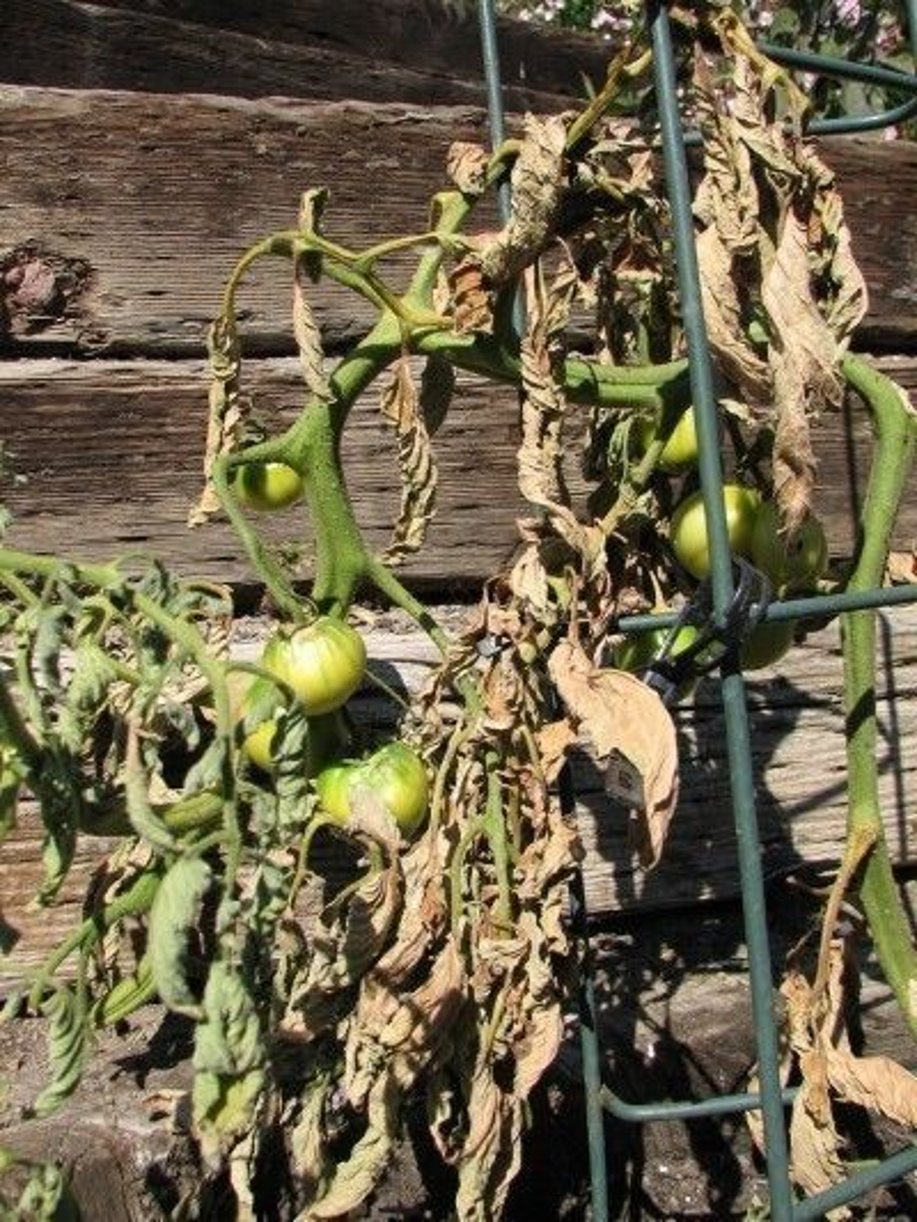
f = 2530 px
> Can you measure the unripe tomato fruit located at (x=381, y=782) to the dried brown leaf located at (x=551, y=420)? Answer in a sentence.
My estimate is 0.2 m.
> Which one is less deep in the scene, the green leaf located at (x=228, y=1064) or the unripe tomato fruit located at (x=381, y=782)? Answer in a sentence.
I'd say the green leaf.
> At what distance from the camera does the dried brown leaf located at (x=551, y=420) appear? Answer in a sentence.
That's 1.3 m.
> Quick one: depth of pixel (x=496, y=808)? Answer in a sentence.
It's 1.3 m away.
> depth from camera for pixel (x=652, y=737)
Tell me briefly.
Depth: 1.3 m.
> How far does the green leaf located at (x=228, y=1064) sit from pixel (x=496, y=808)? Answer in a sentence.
It's about 0.3 m.
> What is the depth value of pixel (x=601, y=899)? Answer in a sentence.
The depth is 1.7 m.
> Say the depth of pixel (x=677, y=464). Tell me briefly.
Around 1.4 m.
